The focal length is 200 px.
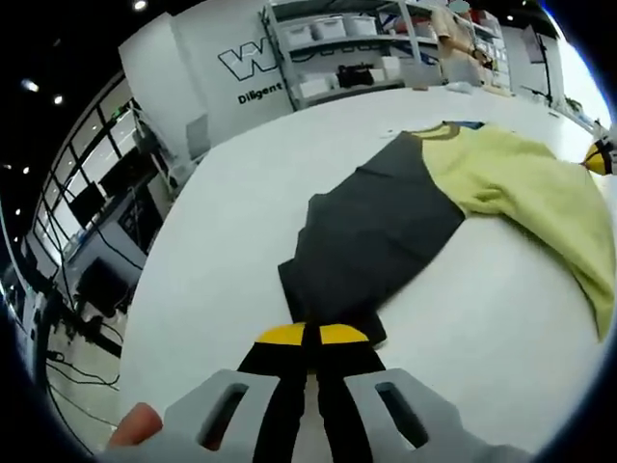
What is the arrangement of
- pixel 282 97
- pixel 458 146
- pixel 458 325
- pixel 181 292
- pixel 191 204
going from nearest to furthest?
pixel 458 325
pixel 181 292
pixel 458 146
pixel 191 204
pixel 282 97

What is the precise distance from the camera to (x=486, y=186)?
142mm

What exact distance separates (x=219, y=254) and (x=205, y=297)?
56 millimetres

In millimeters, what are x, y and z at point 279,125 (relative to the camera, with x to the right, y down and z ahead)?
(-117, -366, 639)

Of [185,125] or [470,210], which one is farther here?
[185,125]

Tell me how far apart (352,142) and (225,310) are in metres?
0.324

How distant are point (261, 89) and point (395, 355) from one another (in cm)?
257.4

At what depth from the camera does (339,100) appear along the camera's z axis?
76.8 centimetres

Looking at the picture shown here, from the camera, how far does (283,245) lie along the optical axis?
19.3cm

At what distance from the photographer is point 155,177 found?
1649 mm

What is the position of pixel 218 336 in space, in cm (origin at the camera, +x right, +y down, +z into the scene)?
(-7.6, 8.5, 13.8)

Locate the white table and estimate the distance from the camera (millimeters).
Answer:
[222, 260], 203 millimeters

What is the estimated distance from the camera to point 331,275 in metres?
0.131

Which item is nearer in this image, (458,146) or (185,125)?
(458,146)

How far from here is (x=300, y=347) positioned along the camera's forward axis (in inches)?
3.00

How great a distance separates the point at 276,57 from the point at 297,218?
8.190 ft

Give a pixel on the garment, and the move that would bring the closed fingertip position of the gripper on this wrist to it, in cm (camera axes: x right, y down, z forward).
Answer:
(386,231), offset (5.8, -5.0, 2.3)

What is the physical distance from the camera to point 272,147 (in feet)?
1.474

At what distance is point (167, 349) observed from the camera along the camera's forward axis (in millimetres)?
134
